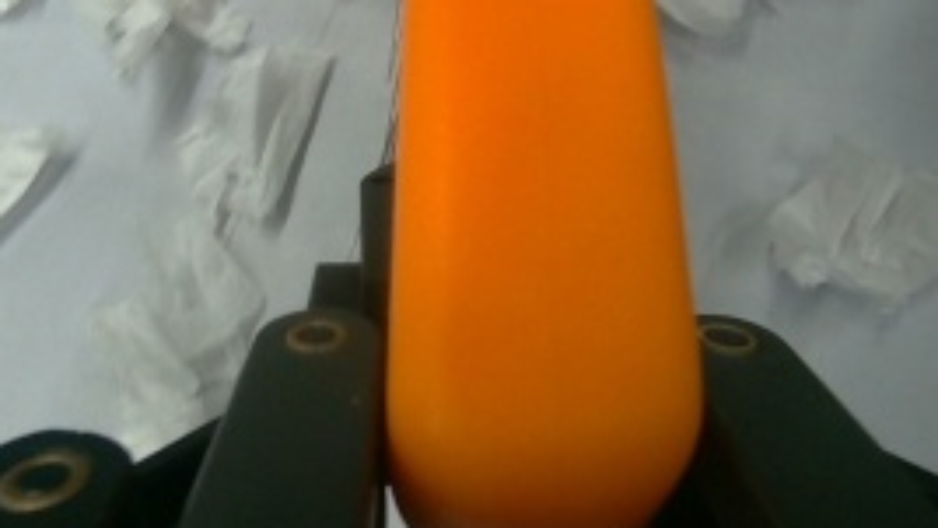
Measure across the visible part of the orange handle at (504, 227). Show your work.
Physical size: about 2.7 cm
Edges: (397, 227), (680, 227)
Size in the image = 680 - 397 = 283 px
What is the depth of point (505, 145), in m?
0.07
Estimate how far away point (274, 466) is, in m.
0.06
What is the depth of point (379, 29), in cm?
19.7
